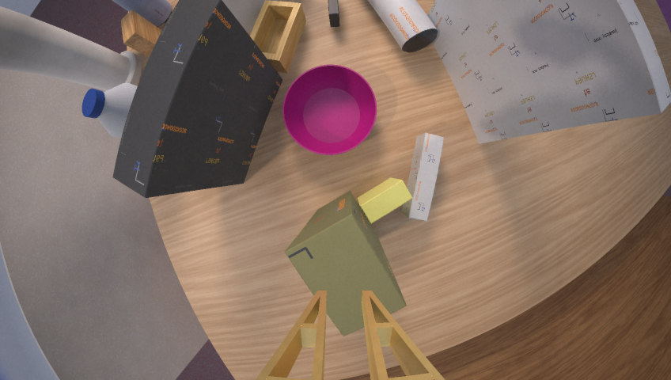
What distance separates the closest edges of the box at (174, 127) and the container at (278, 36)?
0.2 inches
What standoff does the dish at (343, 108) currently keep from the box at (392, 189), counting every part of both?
2.0 inches
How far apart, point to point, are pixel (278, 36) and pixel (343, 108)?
5.4 inches
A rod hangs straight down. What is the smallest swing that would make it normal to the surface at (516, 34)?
90 degrees
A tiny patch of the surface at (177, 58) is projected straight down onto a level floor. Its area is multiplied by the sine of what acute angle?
90 degrees
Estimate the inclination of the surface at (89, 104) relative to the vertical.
90 degrees
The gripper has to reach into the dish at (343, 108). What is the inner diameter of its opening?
4.0 inches
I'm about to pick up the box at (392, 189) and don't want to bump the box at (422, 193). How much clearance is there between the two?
0.3 inches
